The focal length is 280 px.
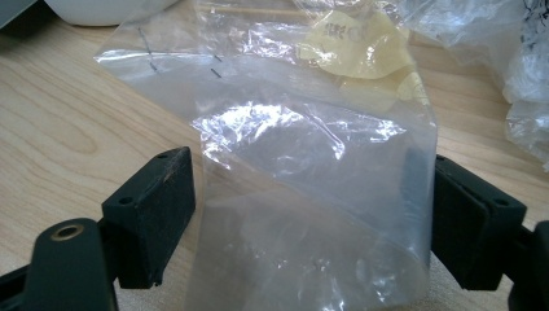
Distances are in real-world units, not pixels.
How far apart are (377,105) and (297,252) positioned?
0.202ft

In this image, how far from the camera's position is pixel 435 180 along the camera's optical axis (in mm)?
78

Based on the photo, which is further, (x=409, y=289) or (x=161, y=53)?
(x=161, y=53)

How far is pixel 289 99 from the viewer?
0.343 feet

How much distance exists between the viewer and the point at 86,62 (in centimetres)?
13.7

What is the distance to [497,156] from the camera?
0.114 meters

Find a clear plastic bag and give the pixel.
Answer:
[304, 169]

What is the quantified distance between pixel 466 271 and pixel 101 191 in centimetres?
11.9

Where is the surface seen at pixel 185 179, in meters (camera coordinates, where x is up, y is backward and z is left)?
(-0.007, -0.083, 0.026)

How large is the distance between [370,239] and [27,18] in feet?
0.659

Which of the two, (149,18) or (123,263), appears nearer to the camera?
(123,263)

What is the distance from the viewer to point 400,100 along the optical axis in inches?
4.25

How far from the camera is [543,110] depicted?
0.324 ft

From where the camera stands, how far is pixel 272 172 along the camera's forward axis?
94mm

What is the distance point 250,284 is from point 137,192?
0.041 m

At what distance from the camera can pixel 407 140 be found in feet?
0.314

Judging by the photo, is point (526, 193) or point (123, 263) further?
point (526, 193)

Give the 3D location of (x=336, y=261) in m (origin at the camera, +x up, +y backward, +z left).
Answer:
(-0.031, -0.082, -0.018)
